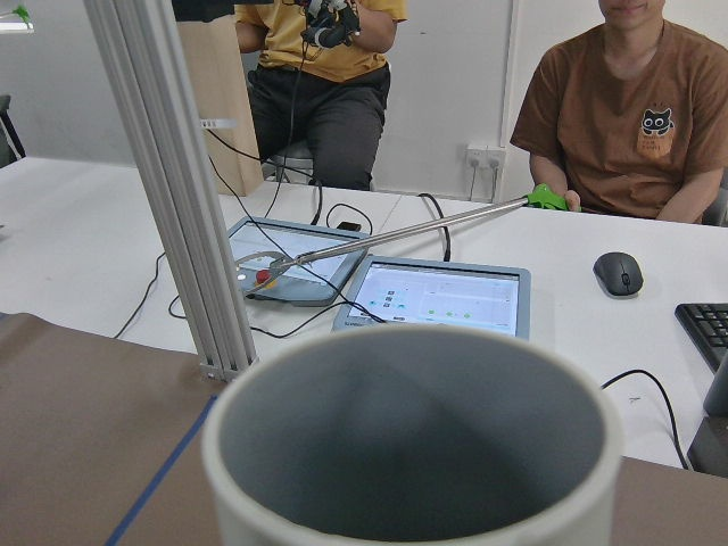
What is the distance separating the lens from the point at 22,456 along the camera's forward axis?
22.34 inches

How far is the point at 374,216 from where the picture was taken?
116.0 centimetres

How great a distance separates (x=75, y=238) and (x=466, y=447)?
48.44 inches

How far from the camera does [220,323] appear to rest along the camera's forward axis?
0.582 meters

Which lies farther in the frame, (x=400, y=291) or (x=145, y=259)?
(x=145, y=259)

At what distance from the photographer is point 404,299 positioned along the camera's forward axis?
0.873 meters

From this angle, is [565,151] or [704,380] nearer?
[704,380]

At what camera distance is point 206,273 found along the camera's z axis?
1.780 feet

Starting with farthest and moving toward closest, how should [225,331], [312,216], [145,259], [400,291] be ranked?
[312,216], [145,259], [400,291], [225,331]

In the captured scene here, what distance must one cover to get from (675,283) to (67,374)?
3.126ft

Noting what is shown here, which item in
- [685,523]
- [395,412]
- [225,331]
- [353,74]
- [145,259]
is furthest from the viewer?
[353,74]

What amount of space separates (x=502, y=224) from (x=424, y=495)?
1.003m

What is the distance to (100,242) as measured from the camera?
45.04 inches

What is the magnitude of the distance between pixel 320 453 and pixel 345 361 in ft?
0.088

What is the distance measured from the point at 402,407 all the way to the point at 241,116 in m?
1.184

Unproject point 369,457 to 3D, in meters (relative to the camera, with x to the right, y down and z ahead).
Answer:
(0.001, 0.054, 0.153)

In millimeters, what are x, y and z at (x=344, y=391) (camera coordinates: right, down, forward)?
(-6, 33, 145)

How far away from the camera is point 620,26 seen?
1209mm

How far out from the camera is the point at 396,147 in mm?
2502

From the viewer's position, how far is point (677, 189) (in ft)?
4.314

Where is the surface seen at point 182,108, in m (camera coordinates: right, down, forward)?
(-0.155, -0.138, 0.447)

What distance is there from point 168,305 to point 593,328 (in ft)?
2.367

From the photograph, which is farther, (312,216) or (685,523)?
(312,216)
